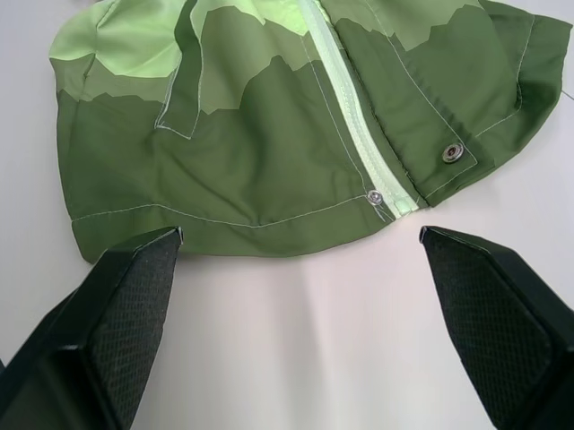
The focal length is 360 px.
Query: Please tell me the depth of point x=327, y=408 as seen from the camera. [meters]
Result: Depth: 0.164 meters.
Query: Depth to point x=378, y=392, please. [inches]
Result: The camera is 6.5 inches from point x=378, y=392.
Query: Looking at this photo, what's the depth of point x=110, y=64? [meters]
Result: I'd say 0.224 meters.
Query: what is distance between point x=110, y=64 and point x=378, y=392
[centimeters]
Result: About 24.3 centimeters apart.
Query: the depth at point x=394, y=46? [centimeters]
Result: About 24.3 centimeters.
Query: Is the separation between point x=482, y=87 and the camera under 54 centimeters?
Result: Yes
